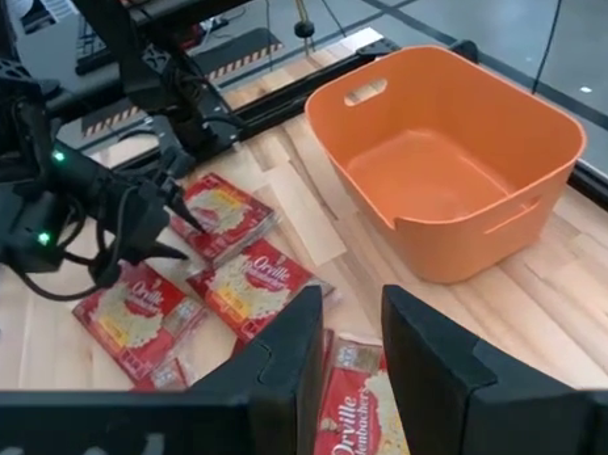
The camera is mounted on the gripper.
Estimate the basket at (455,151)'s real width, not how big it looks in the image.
19.8 centimeters.
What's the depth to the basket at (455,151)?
55.1 centimeters.
